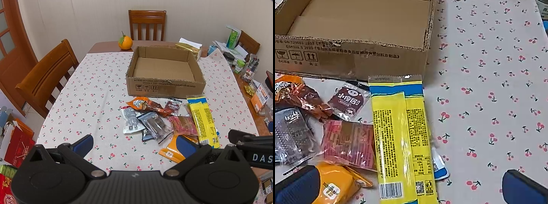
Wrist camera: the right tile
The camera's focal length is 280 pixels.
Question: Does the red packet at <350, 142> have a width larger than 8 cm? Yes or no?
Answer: No

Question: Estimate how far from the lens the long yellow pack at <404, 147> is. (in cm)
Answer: 32.3 cm

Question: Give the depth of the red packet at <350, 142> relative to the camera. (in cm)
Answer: 31.7 cm

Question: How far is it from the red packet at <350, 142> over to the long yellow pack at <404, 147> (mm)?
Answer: 63 mm

